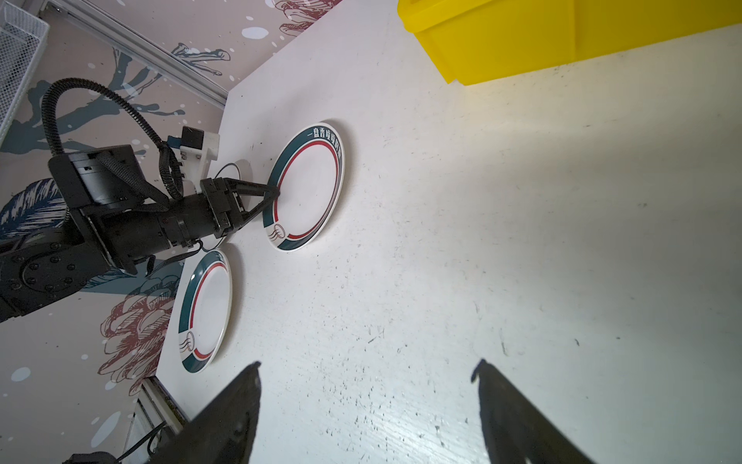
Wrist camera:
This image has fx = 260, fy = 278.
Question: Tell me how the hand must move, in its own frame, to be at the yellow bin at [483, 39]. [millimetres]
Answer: right: 90 / up: 118 / forward: 177

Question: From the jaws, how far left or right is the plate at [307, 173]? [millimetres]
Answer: left: 89

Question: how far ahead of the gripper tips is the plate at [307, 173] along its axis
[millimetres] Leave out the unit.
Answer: 328

